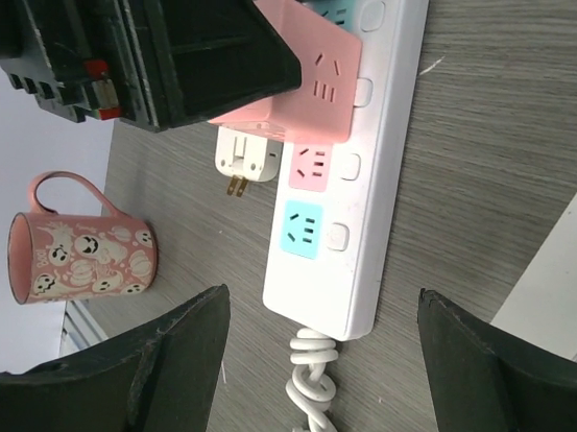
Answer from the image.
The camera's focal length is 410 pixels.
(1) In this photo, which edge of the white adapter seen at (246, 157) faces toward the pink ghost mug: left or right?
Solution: left
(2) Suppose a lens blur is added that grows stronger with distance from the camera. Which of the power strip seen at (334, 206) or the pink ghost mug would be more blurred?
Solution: the pink ghost mug
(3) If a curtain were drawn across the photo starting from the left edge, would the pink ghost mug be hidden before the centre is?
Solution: yes
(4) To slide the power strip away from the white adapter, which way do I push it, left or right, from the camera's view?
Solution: right
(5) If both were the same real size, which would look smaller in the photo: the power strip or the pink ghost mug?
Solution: the pink ghost mug
